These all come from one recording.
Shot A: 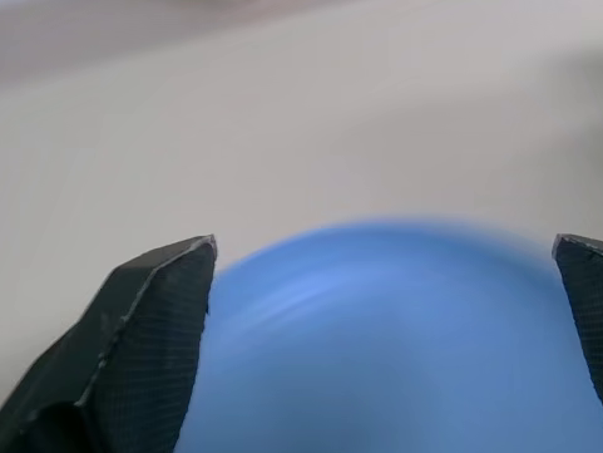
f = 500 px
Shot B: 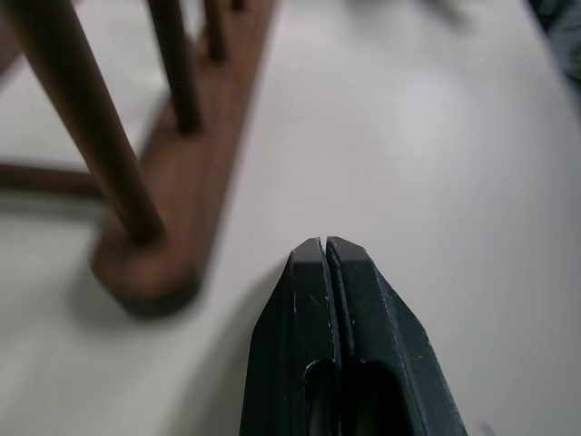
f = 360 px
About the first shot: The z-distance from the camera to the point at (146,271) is 7.6 cm.
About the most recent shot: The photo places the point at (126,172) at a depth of 7.1 cm.
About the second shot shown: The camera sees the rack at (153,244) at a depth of 8.9 cm.
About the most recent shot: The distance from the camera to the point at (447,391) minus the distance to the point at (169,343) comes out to -3.0 cm.
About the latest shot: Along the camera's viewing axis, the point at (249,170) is 12.0 cm out.
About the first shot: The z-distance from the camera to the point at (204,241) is 9.8 cm.
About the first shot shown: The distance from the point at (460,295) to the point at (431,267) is 1.6 cm.
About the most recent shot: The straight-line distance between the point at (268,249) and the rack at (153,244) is 3.0 cm.
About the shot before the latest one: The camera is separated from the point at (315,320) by 19.4 cm.
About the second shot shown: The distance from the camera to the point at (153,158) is 10.6 cm.
